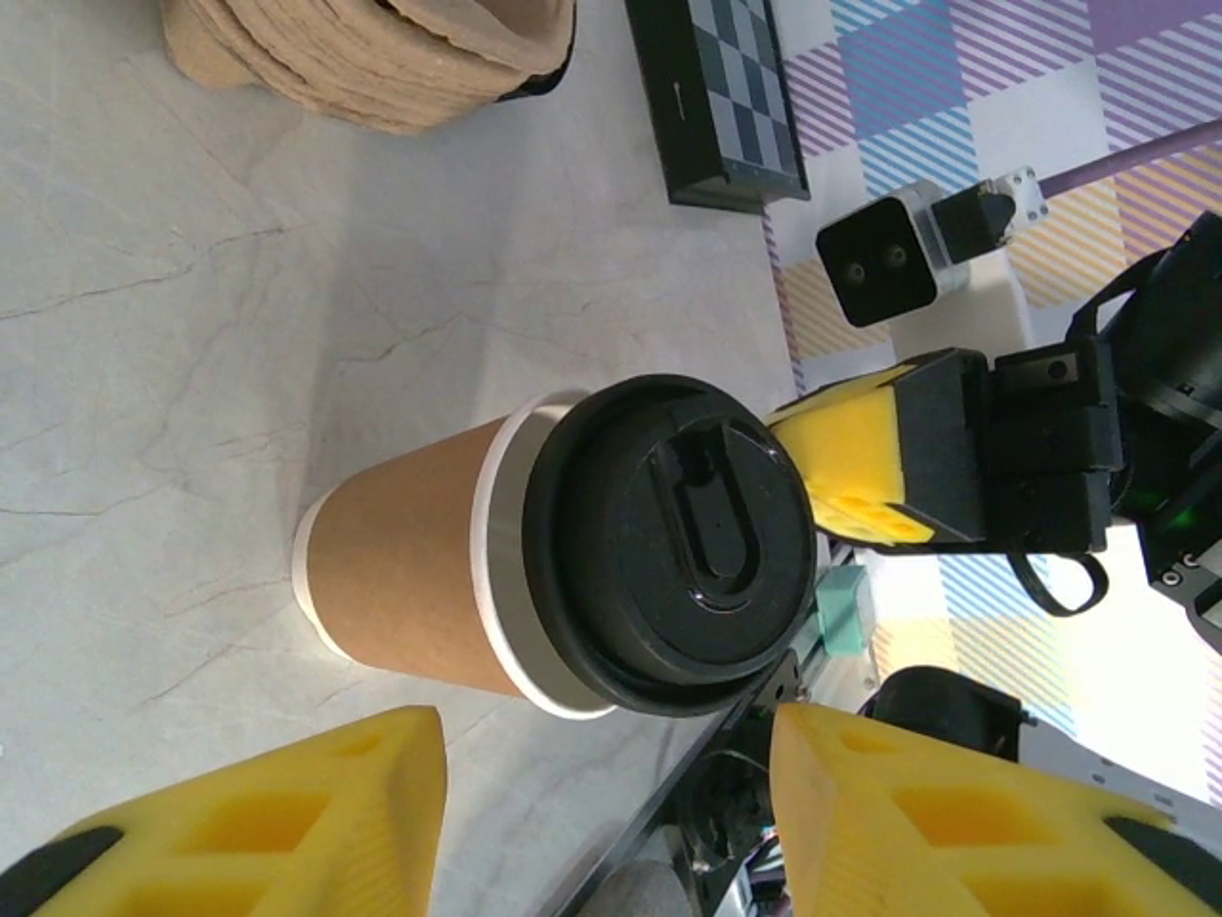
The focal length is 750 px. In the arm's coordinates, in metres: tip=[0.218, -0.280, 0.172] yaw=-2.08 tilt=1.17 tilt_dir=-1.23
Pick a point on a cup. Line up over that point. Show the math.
Cup: at (411, 575)
Where the gripper would land: (46, 727)
Offset right in the image ≈ 0.047 m
Offset up in the image ≈ 0.035 m
Image right, in the arm's axes = (cos(yaw), sin(yaw)) = (cos(-2.08), sin(-2.08)) = (-0.487, -0.873)
Image up, in the arm's axes = (-sin(yaw), cos(yaw)) = (0.873, -0.487)
Move = offset right * image right + offset up * image up = 0.047 * (-0.487, -0.873) + 0.035 * (0.873, -0.487) = (0.008, -0.058) m
Goal = tip + move = (0.218, -0.280) + (0.008, -0.058) = (0.226, -0.338) m
Distance to move = sqrt(0.008^2 + (-0.058)^2) = 0.059 m
Lined up already (within 0.02 m)? 0.059 >= 0.02, so no
